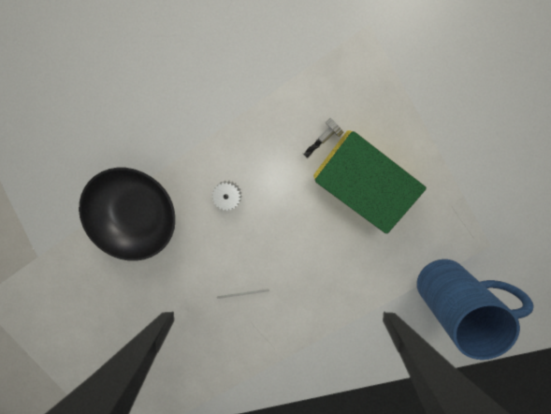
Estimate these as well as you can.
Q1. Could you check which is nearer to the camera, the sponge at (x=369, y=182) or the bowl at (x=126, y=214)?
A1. the sponge

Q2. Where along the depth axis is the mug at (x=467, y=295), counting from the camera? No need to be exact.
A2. 14 in

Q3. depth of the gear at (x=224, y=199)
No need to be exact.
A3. 17 in

